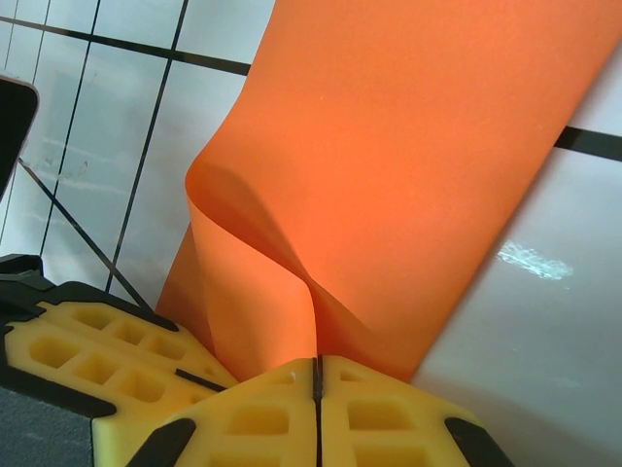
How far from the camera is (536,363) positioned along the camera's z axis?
0.069 metres

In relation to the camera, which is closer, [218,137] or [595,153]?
[595,153]

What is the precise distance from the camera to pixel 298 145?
0.357 feet

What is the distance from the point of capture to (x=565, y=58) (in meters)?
0.070

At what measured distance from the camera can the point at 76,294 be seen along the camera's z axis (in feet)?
0.395

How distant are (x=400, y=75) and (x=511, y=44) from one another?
0.079ft

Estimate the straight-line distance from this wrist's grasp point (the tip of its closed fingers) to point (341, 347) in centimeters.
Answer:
0.9

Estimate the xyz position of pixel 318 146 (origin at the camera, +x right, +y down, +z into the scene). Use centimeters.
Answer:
(0.2, -2.5, 10.4)

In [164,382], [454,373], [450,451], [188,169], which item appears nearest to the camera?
[450,451]

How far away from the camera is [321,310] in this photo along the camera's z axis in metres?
0.099

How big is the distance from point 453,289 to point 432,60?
0.051 meters

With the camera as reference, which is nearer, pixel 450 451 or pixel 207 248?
pixel 450 451

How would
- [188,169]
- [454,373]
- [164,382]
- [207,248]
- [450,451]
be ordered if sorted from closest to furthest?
[450,451]
[454,373]
[164,382]
[207,248]
[188,169]

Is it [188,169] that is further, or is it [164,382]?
[188,169]

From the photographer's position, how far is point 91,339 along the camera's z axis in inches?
4.07

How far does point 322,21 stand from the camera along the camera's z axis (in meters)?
0.108

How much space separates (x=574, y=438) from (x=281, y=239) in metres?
0.077

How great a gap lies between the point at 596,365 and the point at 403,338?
3.5cm

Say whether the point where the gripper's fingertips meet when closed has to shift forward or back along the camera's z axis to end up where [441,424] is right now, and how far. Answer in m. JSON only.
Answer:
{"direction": "back", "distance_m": 0.032}

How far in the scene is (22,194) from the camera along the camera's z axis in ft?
0.937

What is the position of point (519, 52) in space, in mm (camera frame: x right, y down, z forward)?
(41, -36, 74)

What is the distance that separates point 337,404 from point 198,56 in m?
0.136

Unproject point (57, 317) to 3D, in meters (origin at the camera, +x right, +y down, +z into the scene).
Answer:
(-0.070, 0.022, 0.106)

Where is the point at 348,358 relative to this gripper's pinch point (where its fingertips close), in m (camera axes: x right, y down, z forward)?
(0.007, -0.005, 0.001)

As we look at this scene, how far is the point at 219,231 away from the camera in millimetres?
118

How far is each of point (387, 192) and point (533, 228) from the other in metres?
0.032

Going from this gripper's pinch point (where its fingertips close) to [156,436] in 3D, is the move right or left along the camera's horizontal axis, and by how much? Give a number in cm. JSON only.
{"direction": "left", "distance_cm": 2.6}
